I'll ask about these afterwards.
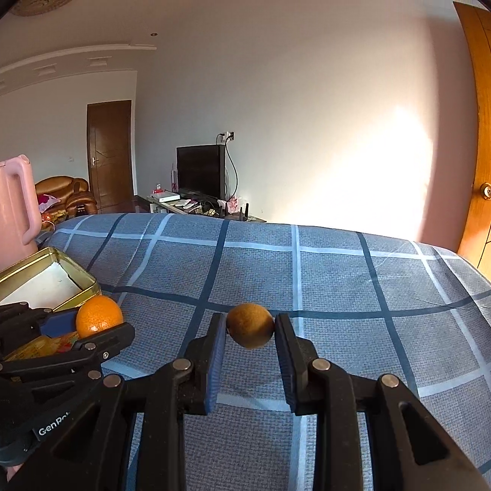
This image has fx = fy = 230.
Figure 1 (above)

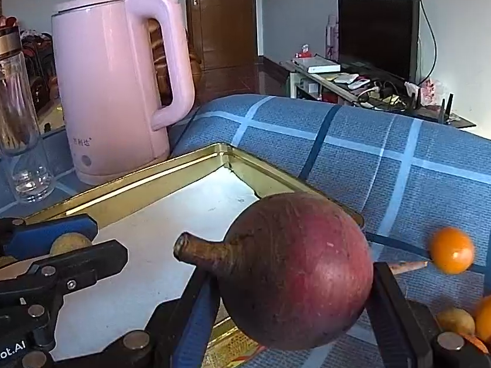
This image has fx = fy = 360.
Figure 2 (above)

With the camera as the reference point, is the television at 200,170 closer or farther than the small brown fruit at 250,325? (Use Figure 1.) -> farther
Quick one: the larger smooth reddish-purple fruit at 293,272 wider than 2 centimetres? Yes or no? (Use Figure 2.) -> Yes.
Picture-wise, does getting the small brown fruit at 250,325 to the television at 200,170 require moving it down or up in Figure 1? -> up
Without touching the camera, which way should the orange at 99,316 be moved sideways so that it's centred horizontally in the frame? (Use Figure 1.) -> right
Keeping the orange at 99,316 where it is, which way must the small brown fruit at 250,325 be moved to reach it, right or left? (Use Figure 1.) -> left
